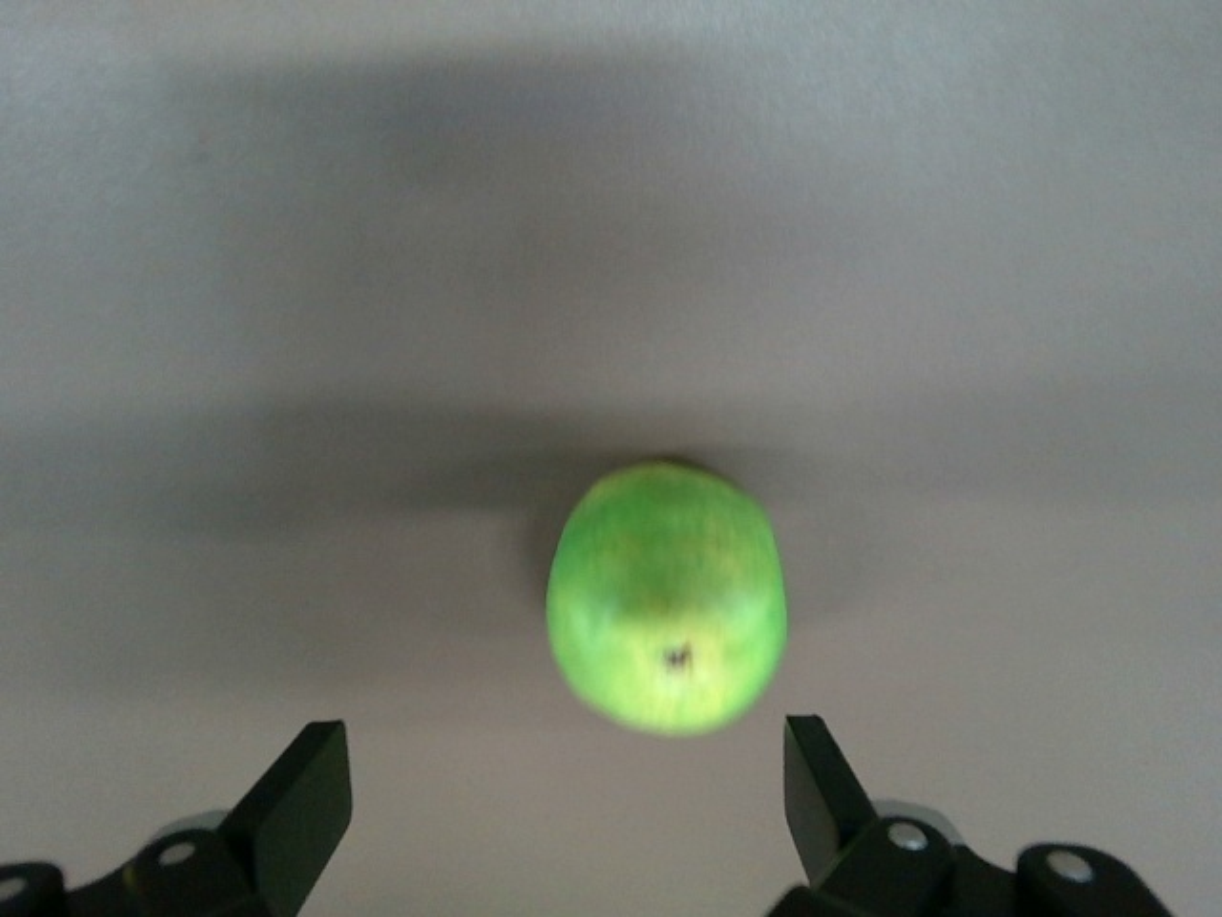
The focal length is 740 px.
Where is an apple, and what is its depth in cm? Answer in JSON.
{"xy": [663, 583], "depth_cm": 20.9}
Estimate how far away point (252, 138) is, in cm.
21.3
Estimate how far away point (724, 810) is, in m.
0.341
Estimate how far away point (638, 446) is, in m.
0.255
